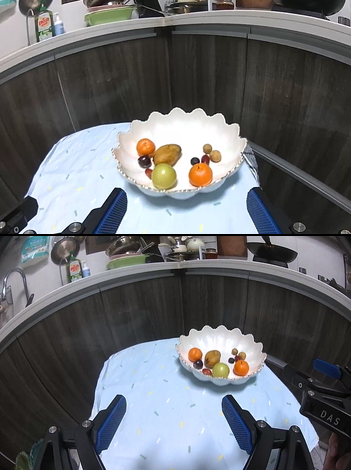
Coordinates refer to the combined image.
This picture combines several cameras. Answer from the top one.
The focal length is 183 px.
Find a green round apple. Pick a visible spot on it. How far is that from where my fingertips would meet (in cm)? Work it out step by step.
Where the fingertips would meet: at (187, 189), depth ≈ 12.9 cm
Green round apple: at (164, 176), depth ≈ 32.8 cm
Forward = object depth − fingertip depth = 32.8 − 12.9 = 19.9 cm
Right of the fingertips ≈ -4.2 cm
Down from the fingertips ≈ 3.0 cm
Straight-line distance = √(forward² + right² + down²) = √(19.9² + (-4.2)² + 3.0²) = 20.6 cm
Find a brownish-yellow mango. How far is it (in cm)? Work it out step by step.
Pixel: (167, 154)
Edge pixels: (154, 154), (180, 155)
Span in the image = √((180 − 154)² + (155 − 154)²) = 26 px
Real span ≈ 5.8 cm
Distance = focal length × real span / span in the image = 183 × 5.8 / 26 = 40.8 cm
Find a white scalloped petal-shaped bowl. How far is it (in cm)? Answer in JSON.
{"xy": [180, 125], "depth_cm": 49.2}
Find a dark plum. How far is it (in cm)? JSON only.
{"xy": [144, 161], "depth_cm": 39.2}
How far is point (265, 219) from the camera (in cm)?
8.2
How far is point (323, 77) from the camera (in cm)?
29.5
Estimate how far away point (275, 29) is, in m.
0.327
